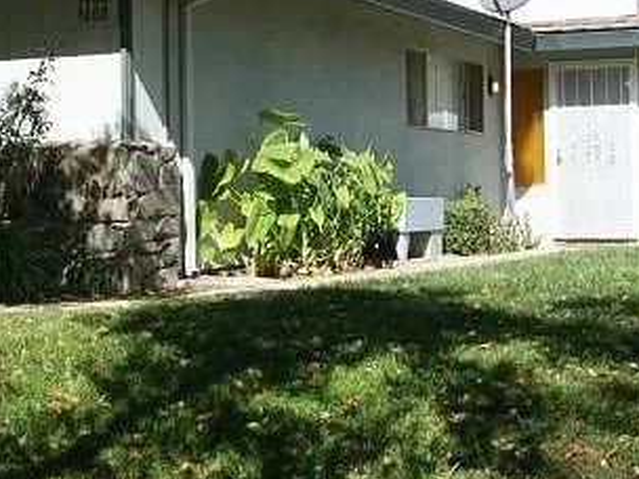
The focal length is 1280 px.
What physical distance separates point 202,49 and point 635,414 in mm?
6285

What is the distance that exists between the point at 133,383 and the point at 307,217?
212 inches

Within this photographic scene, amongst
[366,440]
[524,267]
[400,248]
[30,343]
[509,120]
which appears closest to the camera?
[366,440]

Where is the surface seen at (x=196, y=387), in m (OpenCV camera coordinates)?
(-0.55, 0.66, 5.77)

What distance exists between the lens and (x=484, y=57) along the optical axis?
649 inches

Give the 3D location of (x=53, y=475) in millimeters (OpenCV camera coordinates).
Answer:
(-1022, 907, 4934)

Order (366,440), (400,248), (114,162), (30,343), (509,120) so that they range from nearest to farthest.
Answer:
(366,440) → (30,343) → (114,162) → (400,248) → (509,120)

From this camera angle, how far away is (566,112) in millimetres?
16675

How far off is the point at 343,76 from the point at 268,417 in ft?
26.6

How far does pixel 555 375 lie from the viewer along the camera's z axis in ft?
19.3

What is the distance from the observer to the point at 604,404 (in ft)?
18.0

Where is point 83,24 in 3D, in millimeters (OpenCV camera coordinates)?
(-1880, -1712, 10016)

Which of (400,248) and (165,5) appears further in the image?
(400,248)

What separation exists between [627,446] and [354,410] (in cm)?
111

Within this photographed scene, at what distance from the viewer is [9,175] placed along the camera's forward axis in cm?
931

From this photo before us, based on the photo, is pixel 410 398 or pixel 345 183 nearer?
pixel 410 398

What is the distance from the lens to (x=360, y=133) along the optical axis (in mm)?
13448

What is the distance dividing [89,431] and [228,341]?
1335mm

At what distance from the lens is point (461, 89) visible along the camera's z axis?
16056 mm

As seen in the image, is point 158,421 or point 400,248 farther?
point 400,248

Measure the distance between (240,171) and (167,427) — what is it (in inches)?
228

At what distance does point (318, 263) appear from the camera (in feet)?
37.8

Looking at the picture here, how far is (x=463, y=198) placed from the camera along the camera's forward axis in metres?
15.4
